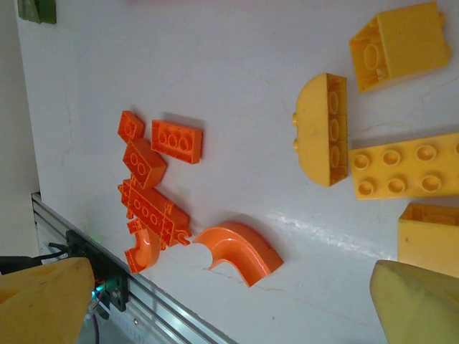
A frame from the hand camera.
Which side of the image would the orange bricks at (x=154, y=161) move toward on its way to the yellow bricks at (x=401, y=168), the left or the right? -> right
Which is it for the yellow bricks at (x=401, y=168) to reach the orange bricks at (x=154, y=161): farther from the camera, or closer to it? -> farther
